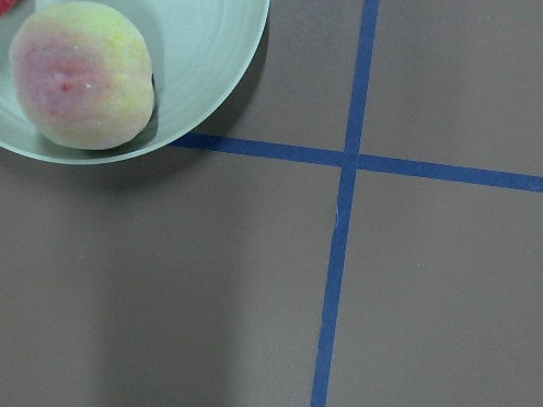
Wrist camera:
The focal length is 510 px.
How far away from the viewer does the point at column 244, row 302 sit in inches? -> 13.4 in
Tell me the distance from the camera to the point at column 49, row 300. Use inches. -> 13.5 in
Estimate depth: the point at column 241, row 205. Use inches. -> 13.4 in
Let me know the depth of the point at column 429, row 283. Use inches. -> 13.3 in
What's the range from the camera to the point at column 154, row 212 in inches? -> 13.5 in
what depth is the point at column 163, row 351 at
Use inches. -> 13.5 in
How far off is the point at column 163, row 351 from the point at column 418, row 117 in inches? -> 9.2 in
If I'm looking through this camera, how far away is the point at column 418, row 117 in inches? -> 13.3 in
